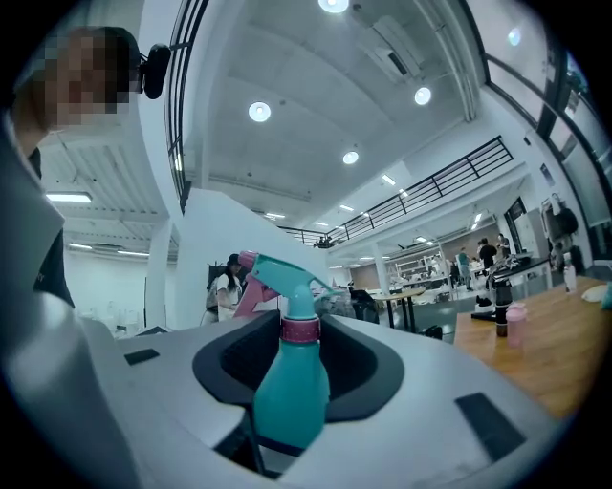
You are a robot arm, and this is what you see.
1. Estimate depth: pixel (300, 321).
I'd say 9.1cm.
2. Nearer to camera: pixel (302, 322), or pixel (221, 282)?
Should be pixel (302, 322).
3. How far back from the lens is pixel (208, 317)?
Somewhere near 160.7cm.
